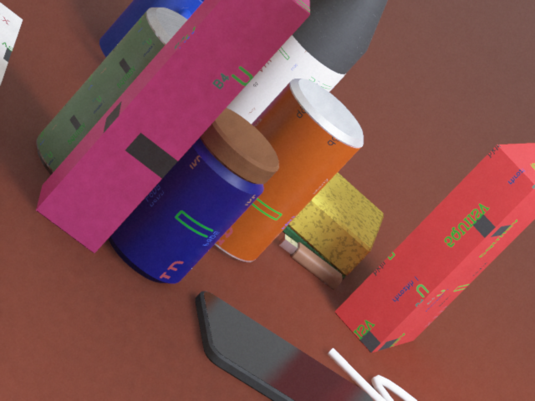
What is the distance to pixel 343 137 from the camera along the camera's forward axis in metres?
1.37

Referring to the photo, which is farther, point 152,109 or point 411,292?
point 411,292

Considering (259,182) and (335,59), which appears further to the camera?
(335,59)

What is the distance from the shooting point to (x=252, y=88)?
1499mm

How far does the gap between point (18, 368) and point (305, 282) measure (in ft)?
1.38

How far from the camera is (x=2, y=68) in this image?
1.38 meters

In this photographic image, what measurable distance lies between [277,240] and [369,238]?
75mm

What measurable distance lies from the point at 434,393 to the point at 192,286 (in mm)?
250

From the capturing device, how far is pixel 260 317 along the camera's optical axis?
1.37 metres

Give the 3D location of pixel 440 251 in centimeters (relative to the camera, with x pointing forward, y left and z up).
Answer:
(143.4, -12.2, -3.6)

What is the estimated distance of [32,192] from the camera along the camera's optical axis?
4.143ft

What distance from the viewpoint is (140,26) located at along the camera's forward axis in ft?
4.19

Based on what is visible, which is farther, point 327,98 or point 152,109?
point 327,98

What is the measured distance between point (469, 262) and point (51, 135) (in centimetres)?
33.0

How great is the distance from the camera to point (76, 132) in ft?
4.23

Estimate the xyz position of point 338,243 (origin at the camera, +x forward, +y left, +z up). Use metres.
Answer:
(1.513, -0.053, -0.032)

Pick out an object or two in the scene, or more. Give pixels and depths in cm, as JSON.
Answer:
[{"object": "box", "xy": [445, 251], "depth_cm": 143.2}, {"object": "jar", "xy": [196, 200], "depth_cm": 125.5}]

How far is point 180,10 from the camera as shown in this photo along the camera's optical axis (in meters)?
1.50
